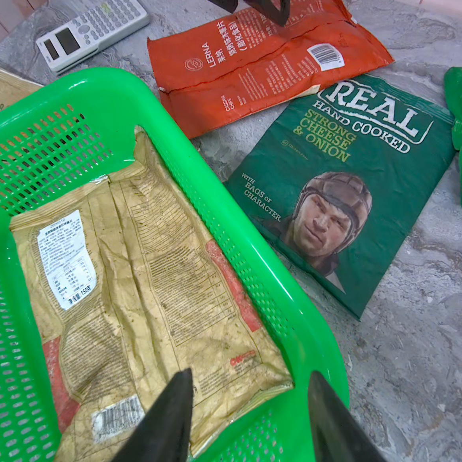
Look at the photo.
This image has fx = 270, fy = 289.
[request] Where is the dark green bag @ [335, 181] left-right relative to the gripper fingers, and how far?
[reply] 9.2 centimeters right
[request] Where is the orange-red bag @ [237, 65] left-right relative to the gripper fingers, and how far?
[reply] 2.1 centimeters left
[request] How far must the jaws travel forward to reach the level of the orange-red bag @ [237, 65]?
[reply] 36.5 centimeters
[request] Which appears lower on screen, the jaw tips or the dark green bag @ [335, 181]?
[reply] The jaw tips
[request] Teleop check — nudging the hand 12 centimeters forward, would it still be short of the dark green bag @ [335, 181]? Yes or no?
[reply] Yes
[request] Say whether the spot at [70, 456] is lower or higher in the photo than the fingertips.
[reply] Lower
